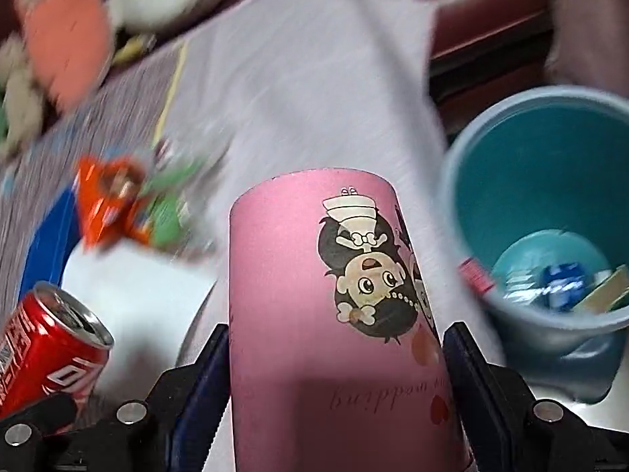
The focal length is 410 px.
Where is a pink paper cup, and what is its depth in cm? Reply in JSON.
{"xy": [345, 421], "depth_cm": 8.2}
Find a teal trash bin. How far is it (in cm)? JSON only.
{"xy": [557, 175], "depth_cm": 43.4}
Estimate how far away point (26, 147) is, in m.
0.766
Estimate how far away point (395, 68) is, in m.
0.399
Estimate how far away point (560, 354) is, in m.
0.455
